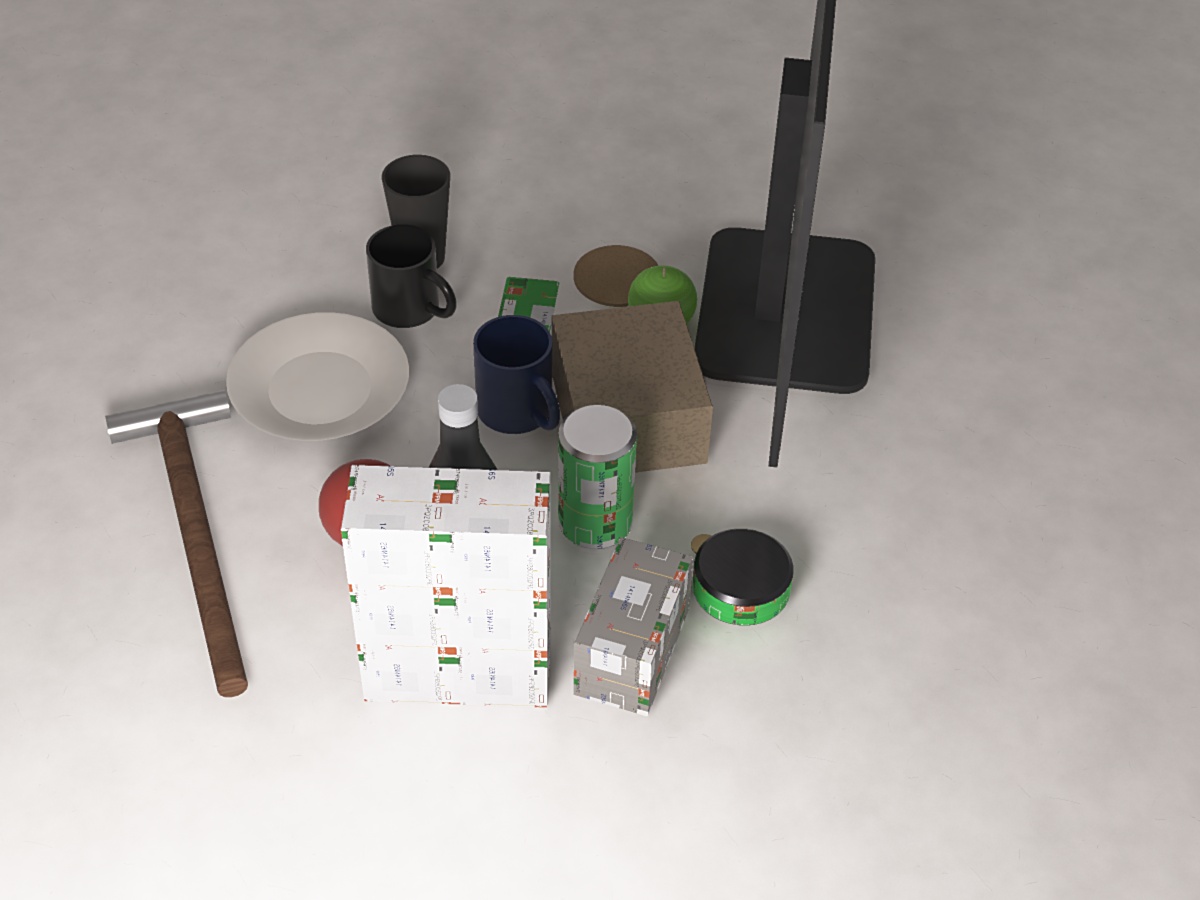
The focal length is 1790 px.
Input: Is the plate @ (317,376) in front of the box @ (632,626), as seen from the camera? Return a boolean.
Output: false
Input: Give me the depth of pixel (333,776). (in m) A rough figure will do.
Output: 1.4
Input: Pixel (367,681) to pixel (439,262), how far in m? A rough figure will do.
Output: 0.5
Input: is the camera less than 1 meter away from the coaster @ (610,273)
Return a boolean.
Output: false
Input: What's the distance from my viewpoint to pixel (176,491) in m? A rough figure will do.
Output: 1.6
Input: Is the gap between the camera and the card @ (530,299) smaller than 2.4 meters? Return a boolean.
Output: true
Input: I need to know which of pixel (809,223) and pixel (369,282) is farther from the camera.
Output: pixel (369,282)
